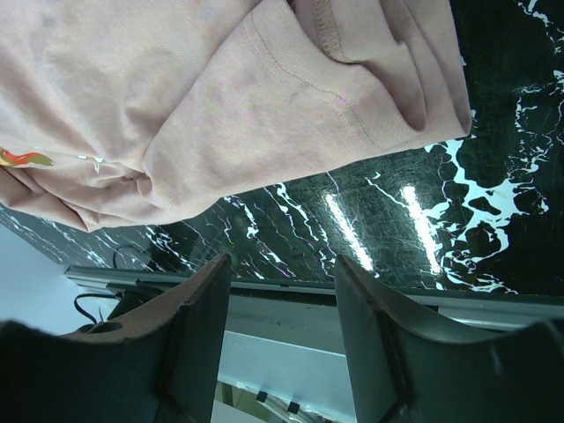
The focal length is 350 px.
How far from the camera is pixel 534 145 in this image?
159 mm

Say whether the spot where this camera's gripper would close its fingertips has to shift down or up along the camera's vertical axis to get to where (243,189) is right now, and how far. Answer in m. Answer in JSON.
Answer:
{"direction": "up", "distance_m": 0.036}

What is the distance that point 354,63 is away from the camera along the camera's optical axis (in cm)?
14.7

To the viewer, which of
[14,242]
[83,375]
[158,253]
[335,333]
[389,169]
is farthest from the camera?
[14,242]

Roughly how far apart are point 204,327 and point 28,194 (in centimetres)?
40.5

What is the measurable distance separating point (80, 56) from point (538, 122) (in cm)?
25.6

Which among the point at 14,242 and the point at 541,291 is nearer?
the point at 541,291

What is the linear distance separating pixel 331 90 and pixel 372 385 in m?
0.12

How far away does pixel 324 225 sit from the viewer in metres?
0.27

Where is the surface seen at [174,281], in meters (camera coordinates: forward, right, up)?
(0.524, -0.170, -0.101)

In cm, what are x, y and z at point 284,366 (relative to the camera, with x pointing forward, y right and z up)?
(62.5, -0.2, -27.4)

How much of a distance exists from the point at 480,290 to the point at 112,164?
1.015ft

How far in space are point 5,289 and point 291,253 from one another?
2.448ft

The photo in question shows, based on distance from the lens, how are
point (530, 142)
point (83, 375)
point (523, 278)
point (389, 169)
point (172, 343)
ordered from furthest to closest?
point (523, 278)
point (389, 169)
point (530, 142)
point (172, 343)
point (83, 375)

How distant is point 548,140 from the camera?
6.08 inches

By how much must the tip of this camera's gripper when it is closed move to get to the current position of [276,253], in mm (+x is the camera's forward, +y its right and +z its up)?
(183, -7, -17)

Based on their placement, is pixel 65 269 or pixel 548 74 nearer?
pixel 548 74

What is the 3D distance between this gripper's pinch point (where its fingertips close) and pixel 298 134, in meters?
0.07

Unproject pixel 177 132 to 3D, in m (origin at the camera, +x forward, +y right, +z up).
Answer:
(0.214, -0.067, 0.051)

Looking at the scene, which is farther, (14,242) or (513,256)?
(14,242)

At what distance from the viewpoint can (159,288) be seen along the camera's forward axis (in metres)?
0.58

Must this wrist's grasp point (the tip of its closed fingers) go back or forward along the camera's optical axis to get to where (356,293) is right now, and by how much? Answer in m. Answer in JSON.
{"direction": "back", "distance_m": 0.043}

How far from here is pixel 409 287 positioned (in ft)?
0.94

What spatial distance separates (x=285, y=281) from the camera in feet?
1.22

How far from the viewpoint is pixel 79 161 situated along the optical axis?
0.33 m

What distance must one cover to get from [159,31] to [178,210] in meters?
0.12

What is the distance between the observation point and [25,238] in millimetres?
707
